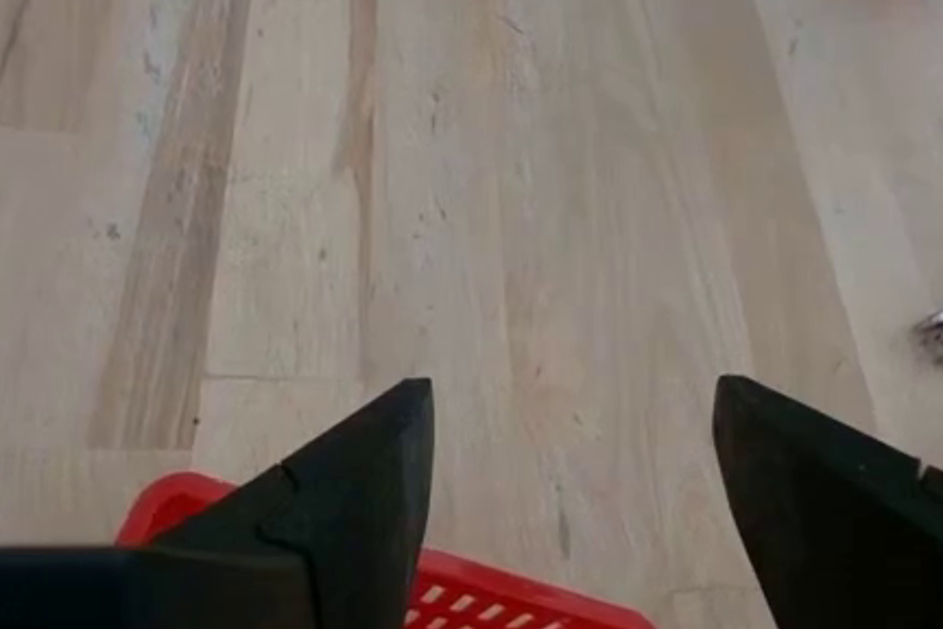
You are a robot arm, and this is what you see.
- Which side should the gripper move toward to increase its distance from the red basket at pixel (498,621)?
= right
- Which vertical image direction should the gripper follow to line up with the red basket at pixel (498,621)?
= down
